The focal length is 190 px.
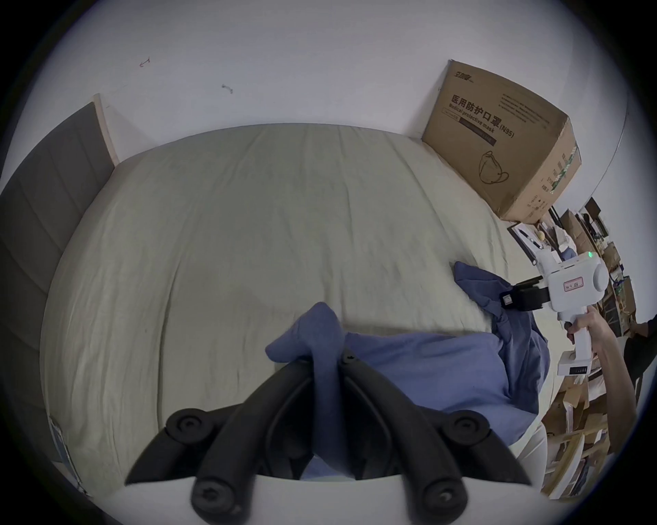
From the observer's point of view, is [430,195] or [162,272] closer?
[162,272]

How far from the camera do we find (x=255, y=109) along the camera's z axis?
56.0cm

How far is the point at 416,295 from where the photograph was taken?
278 millimetres

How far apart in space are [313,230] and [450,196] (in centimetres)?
44.9

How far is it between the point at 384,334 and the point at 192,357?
0.814 feet

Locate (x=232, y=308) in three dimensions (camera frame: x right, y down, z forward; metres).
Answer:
(-0.124, 0.059, 0.227)

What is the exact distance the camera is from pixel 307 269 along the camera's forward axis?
277 millimetres

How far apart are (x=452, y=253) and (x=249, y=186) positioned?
0.44 m

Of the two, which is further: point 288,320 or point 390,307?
point 390,307

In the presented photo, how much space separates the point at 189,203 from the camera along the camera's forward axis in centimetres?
31.7

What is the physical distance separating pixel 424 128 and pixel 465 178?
0.38 meters

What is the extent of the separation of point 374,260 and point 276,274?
0.15 metres

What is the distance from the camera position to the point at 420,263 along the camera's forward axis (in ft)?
1.03

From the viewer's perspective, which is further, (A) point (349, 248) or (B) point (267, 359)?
(A) point (349, 248)

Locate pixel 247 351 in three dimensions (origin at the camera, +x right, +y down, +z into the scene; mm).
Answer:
(-96, 105, 202)

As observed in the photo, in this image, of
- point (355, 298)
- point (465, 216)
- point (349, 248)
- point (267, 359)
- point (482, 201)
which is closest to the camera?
point (267, 359)

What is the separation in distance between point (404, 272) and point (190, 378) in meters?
0.34

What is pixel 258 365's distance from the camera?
19.6cm

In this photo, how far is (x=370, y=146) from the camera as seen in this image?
578 millimetres

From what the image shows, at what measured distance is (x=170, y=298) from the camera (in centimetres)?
21.5

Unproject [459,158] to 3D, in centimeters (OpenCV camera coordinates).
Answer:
(56.2, -45.4, 63.5)

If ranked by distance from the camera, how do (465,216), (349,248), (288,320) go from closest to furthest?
(288,320), (349,248), (465,216)

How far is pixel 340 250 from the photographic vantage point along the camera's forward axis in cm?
30.3
